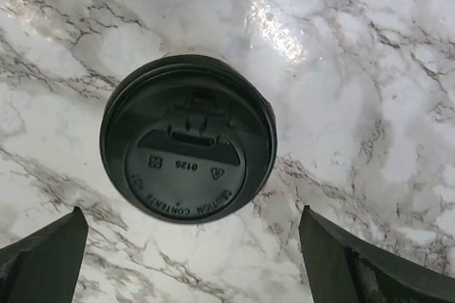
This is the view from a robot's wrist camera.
Teleop here, how wide is the black lid so I can set the jaws?
A) 86mm
B) 129mm
A
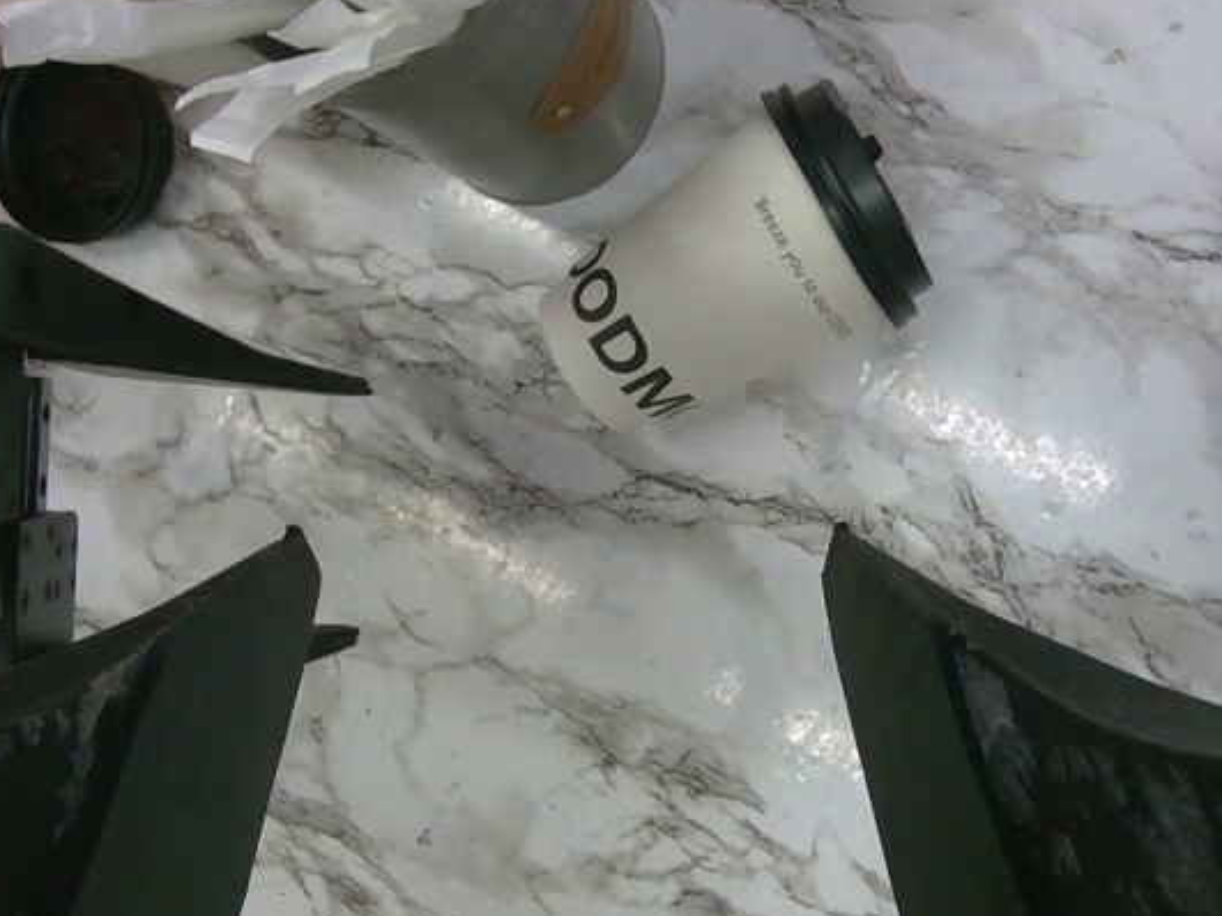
Teleop here, how wide is the takeout coffee at (774, 258) so I can set the jaws?
A) 40mm
B) 124mm
C) 70mm
D) 23mm
C
